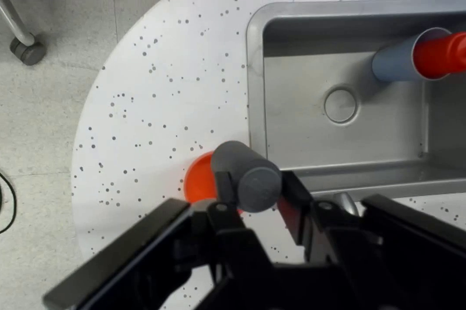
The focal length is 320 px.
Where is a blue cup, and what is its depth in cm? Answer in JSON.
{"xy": [394, 63], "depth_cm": 33.0}
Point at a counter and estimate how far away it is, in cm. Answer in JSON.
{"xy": [169, 144], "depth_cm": 28.9}
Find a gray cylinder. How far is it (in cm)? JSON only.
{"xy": [239, 159], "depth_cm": 17.5}
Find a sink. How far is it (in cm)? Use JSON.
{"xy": [255, 96], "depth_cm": 28.7}
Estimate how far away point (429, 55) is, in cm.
29.5
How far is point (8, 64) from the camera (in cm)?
78.6
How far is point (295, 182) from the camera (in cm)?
15.7
